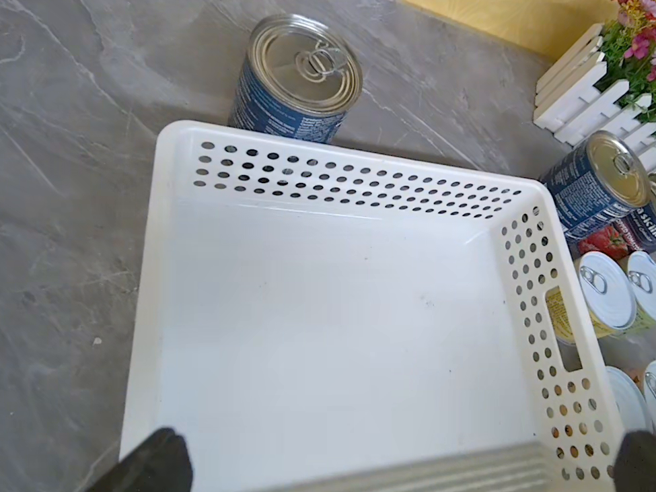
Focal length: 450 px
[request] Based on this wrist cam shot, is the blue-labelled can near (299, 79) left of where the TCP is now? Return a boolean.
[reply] true
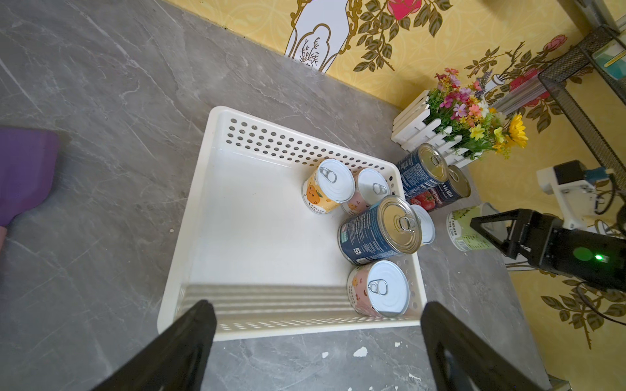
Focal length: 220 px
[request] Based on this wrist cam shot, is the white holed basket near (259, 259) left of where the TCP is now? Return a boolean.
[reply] true
